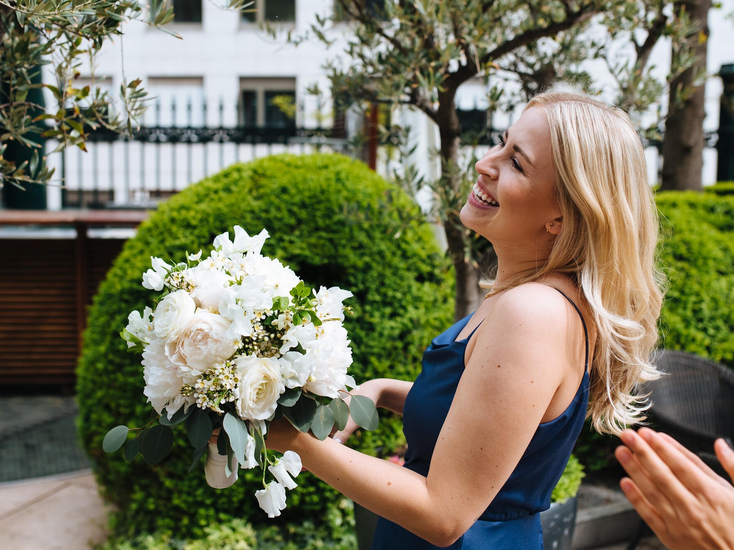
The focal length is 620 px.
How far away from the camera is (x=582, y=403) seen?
58.5 inches

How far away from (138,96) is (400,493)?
1470mm

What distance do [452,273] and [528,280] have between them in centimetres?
225

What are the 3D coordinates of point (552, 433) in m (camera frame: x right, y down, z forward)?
(0.43, 0.37, 1.44)

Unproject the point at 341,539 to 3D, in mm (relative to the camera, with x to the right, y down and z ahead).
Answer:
(-133, 1396, 3289)

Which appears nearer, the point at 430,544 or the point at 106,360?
the point at 430,544

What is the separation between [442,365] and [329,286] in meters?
1.75

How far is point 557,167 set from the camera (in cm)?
141

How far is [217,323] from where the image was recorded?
128cm

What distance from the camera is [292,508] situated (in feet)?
10.8

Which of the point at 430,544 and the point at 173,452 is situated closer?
the point at 430,544

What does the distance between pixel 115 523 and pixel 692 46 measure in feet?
14.8

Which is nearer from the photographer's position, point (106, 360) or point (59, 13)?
point (59, 13)

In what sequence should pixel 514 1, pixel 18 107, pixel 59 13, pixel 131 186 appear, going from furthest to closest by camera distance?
1. pixel 131 186
2. pixel 514 1
3. pixel 18 107
4. pixel 59 13

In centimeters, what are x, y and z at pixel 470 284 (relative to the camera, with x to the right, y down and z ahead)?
(51, 5, 306)

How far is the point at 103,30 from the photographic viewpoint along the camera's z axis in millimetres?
1785

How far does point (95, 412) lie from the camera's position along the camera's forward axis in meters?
3.30

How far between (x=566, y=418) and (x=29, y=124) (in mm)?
1919

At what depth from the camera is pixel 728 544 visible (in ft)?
3.13

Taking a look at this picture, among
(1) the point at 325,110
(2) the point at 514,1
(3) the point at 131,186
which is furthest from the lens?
(3) the point at 131,186

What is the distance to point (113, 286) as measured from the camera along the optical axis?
3.38 meters

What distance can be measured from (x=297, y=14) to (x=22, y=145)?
40.5 feet

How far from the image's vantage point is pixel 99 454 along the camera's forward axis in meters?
3.34
